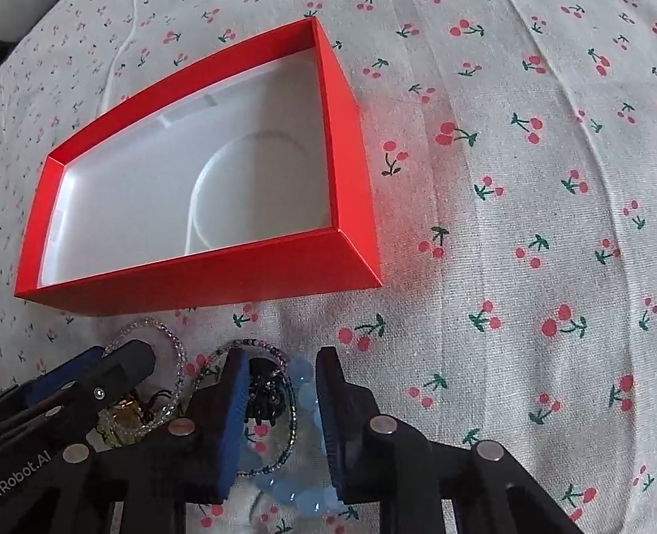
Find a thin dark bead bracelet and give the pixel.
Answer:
[289, 433]

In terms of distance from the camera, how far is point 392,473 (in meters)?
0.07

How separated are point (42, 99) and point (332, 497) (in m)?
0.48

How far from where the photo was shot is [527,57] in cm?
13.4

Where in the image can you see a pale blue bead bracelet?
[295,496]

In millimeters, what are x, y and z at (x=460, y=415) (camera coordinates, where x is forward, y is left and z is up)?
(112, -48, -52)

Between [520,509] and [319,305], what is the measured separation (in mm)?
103

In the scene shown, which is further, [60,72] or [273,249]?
[60,72]

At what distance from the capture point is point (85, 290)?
12.2 cm

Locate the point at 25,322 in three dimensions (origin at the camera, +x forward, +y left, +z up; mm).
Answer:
(198, 232, -43)

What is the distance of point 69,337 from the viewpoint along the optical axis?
18.0 centimetres

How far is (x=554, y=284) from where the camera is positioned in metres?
0.11

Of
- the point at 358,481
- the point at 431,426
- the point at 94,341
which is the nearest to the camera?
the point at 358,481

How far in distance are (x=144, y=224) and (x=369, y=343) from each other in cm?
10.6

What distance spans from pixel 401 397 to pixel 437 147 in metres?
0.10

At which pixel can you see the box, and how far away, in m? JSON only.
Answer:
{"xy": [203, 283], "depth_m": 0.118}

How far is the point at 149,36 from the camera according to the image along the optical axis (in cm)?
22.0

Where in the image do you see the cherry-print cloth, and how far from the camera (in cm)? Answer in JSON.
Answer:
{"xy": [554, 226], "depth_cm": 11.7}

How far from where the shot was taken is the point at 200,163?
5.34 inches

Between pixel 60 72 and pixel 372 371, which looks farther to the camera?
pixel 60 72

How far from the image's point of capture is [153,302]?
144 mm
